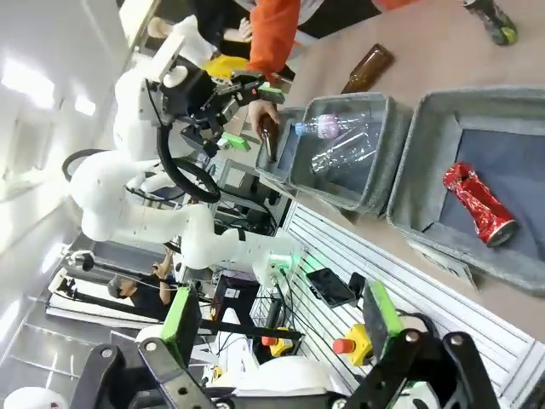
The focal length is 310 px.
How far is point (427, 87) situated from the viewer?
0.52m

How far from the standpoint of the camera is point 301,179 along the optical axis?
763 mm

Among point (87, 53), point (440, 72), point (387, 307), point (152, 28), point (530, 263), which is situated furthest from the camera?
point (87, 53)

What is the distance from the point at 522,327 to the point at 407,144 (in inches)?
12.30

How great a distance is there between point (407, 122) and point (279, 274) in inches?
27.82

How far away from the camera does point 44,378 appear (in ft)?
6.93

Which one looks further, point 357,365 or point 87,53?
point 87,53

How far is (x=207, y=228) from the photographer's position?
0.97m

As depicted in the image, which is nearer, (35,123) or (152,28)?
(152,28)

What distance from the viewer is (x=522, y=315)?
0.28 m

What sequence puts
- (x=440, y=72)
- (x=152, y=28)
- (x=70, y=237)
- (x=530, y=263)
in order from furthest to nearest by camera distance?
(x=70, y=237) → (x=152, y=28) → (x=440, y=72) → (x=530, y=263)

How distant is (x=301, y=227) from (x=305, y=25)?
80.6cm

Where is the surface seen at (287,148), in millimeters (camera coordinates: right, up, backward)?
(48, 210, -1040)

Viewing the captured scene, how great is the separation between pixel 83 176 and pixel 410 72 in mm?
759

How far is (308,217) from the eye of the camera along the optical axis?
1.07m

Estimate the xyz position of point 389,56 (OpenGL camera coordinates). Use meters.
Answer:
(0.274, 0.361, -0.631)

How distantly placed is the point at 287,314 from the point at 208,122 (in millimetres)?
761

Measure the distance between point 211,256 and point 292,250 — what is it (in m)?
0.28

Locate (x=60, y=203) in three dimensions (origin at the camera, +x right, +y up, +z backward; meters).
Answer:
(-3.050, 0.098, -3.682)

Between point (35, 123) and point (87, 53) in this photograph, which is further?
point (87, 53)

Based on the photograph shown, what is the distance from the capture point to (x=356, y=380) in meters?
0.66

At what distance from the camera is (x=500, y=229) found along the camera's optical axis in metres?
0.30

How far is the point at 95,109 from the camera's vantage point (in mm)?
4189
